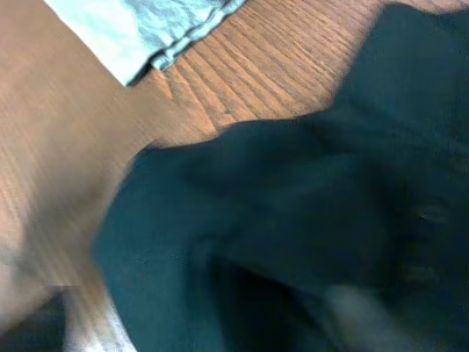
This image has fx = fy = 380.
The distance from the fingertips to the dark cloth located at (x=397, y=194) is 19.3 cm.
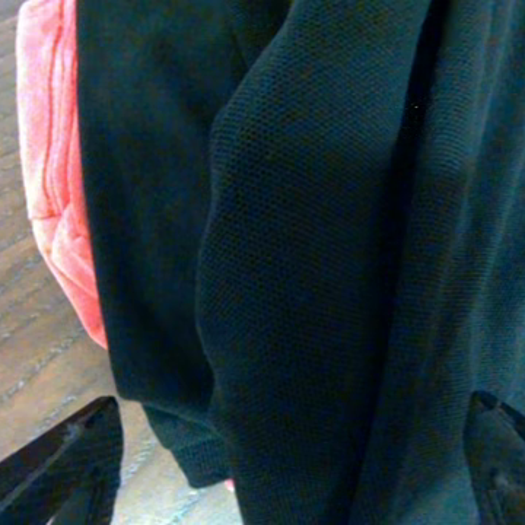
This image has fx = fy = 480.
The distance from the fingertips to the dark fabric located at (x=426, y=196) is 5.4 cm.
